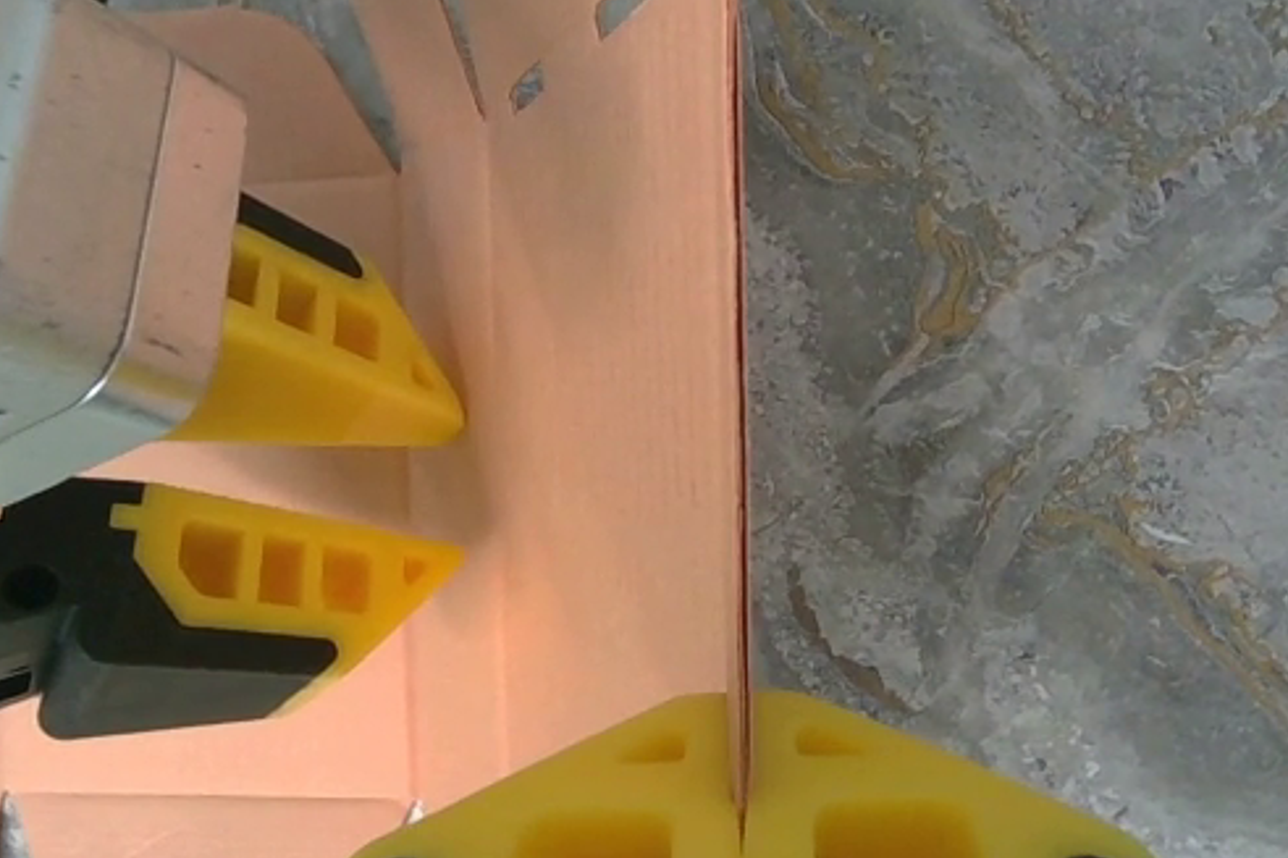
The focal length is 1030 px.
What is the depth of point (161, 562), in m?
0.14
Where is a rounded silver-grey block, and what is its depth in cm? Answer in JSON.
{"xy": [32, 229], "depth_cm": 8.6}
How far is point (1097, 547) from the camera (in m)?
0.21
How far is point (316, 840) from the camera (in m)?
0.23
